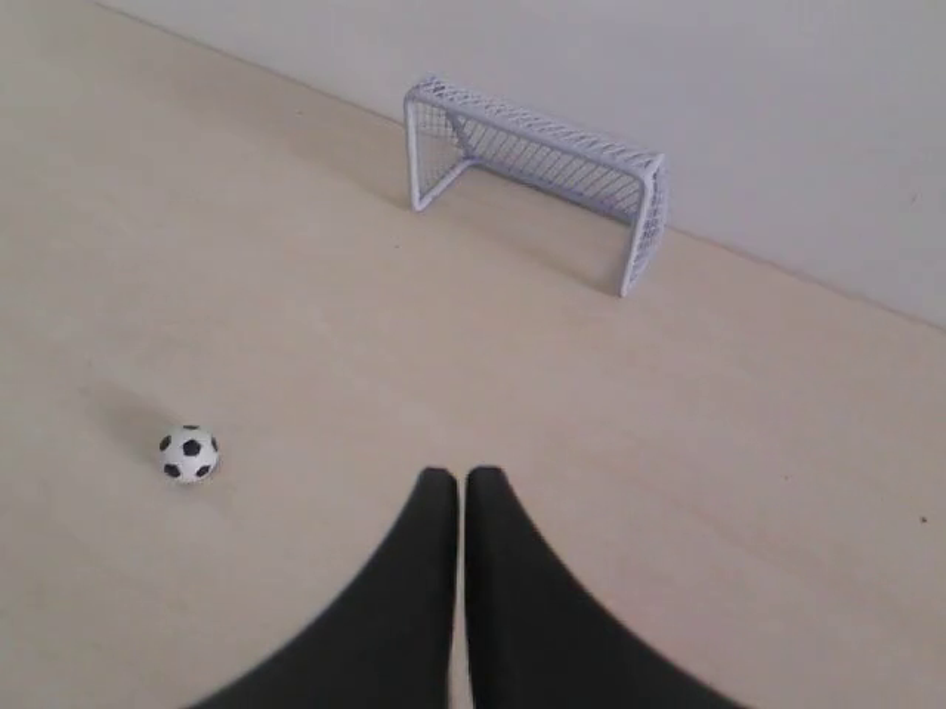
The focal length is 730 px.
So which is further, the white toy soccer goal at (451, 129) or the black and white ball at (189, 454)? white toy soccer goal
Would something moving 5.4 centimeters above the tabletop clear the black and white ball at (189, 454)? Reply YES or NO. YES
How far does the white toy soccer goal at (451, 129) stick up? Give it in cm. 12.7
